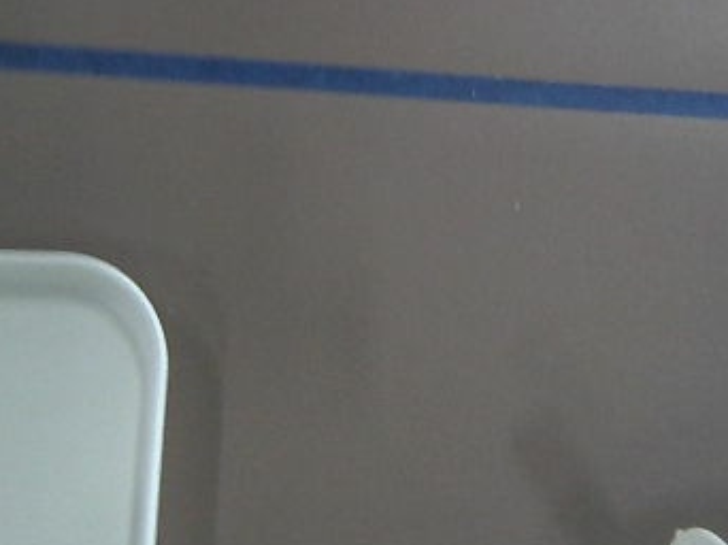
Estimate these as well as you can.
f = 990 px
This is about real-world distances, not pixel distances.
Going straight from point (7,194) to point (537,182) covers 17 cm.
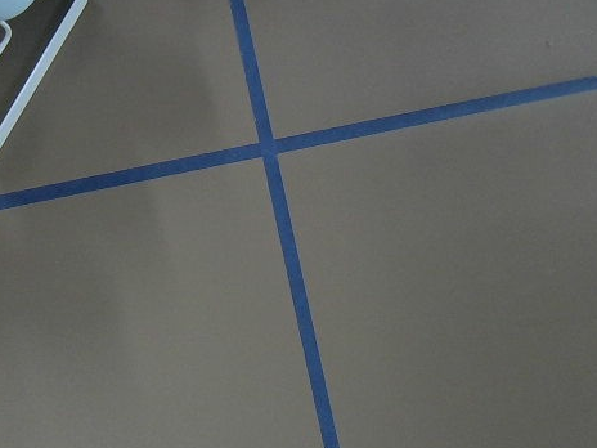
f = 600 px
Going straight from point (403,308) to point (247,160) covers 14 cm.
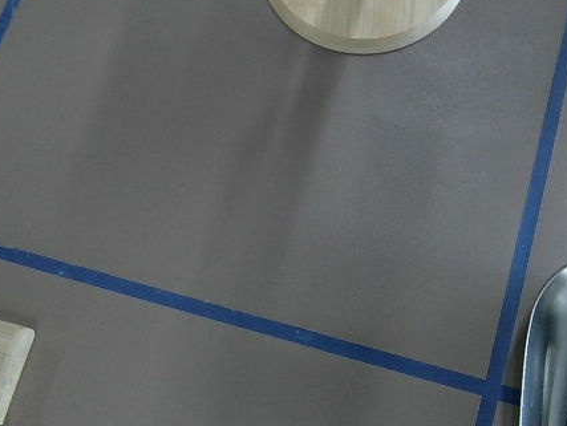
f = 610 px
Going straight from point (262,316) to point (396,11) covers 23 cm.
